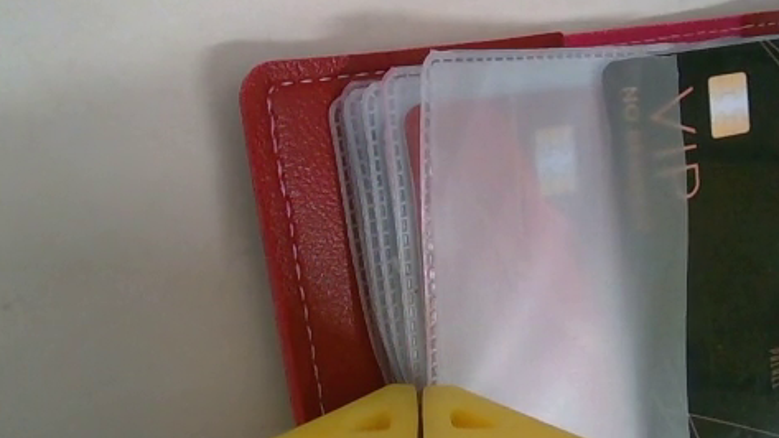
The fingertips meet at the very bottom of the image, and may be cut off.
what's the in-plane offset to the open red card holder at (297,237) from the tool tip's line
a) 1.7 centimetres to the left and 2.5 centimetres down
b) 1.7 centimetres to the left and 2.5 centimetres up
-> b)
How far should the end effector advance along its axis to be level with the open red card holder at (297,237) (centimeters)?
-> 0.8 centimetres
